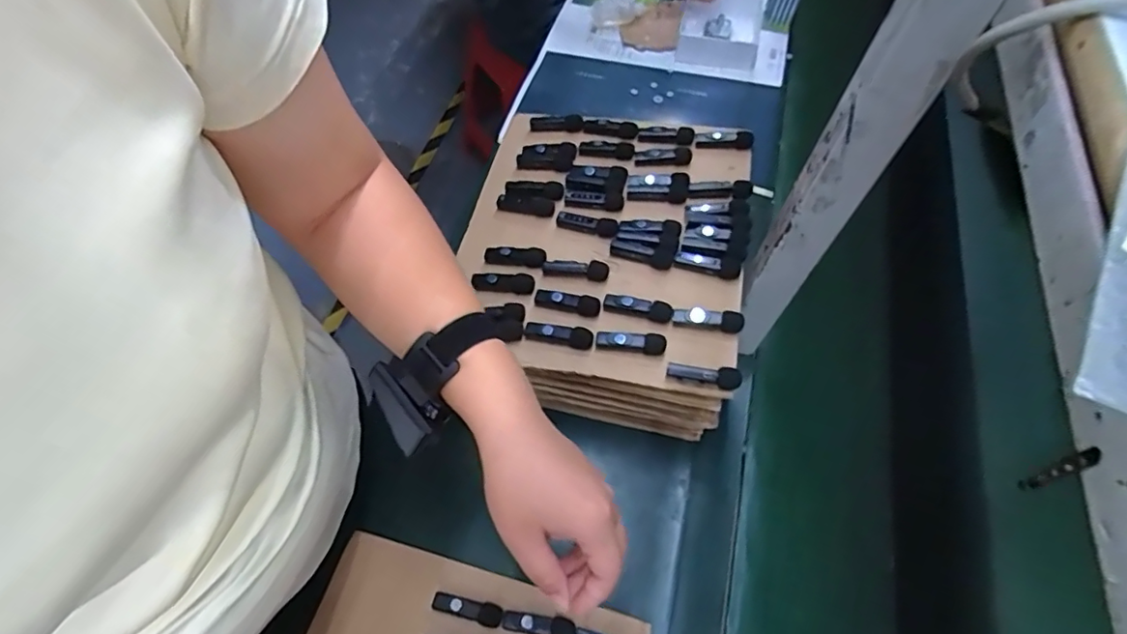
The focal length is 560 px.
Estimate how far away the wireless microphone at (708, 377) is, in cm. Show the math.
Edges: (665, 374), (742, 380)
True size across the line of sight: about 6.8 cm
Size in pixels = sqrt((742 - 665)^2 + (380 - 374)^2) = 77 px
Depth = focal length * true size / size in pixels = 560 * 6.8 / 77 = 49.5 cm
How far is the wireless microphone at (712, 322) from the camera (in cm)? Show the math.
Edges: (673, 313), (744, 324)
True size across the line of sight: about 6.7 cm
Size in pixels = sqrt((744 - 673)^2 + (324 - 313)^2) = 72 px
Depth = focal length * true size / size in pixels = 560 * 6.7 / 72 = 52.1 cm
